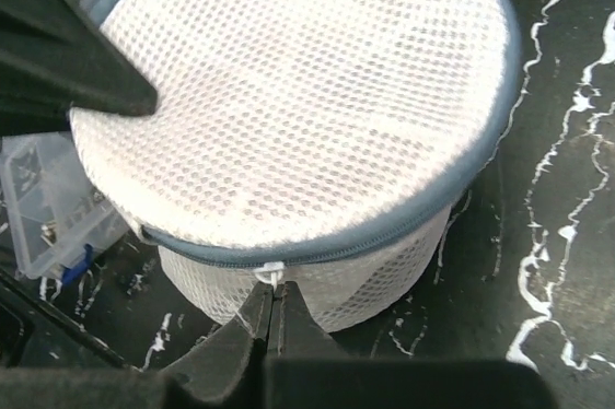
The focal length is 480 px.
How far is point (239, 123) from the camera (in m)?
0.164
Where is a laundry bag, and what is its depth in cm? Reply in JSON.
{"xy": [332, 73], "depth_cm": 16.9}
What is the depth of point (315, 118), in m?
0.159
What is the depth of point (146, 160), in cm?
16.1
